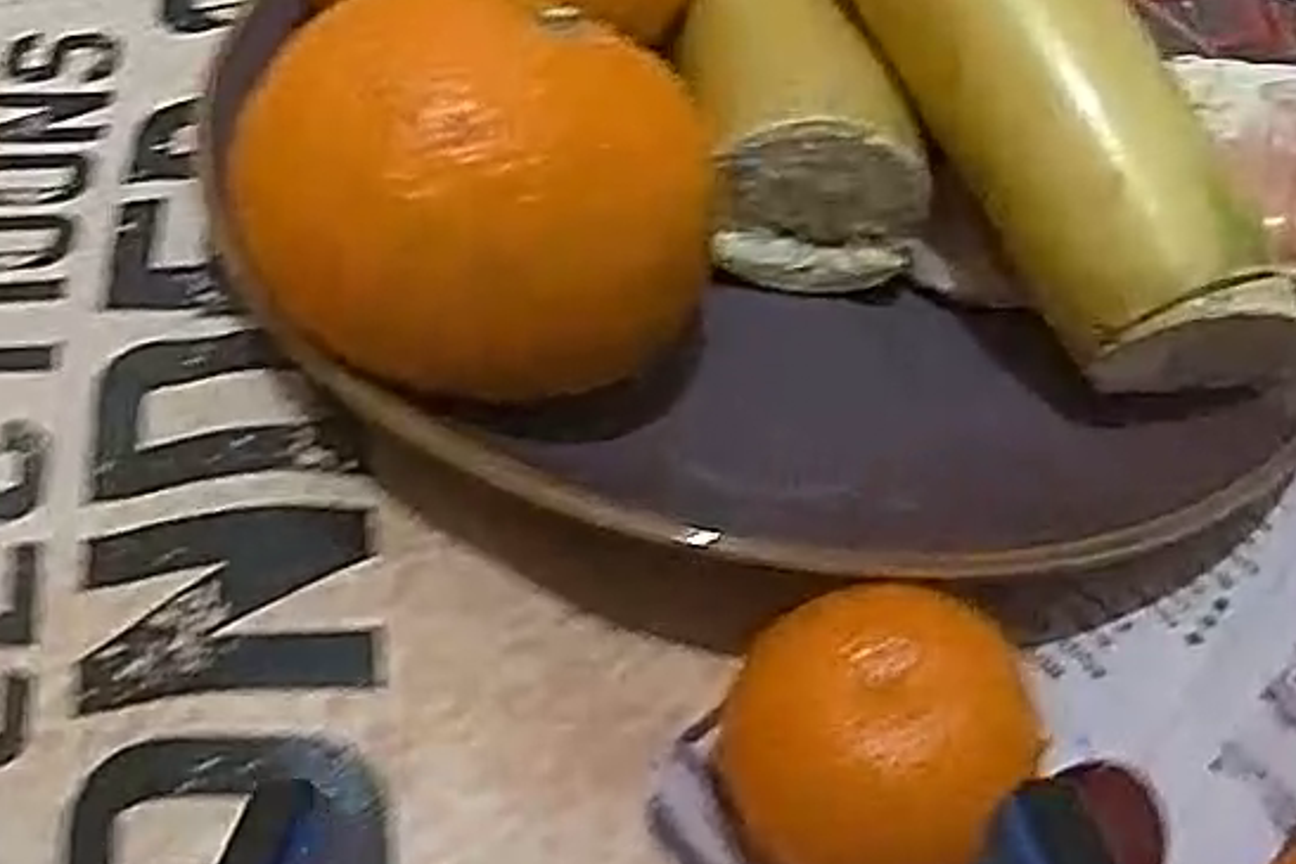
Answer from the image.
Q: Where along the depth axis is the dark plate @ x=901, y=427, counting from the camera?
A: about 21 cm
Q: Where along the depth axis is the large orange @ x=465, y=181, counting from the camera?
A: about 17 cm
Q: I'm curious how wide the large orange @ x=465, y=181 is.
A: about 6 cm
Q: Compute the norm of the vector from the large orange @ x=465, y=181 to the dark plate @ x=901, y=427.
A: about 8 cm
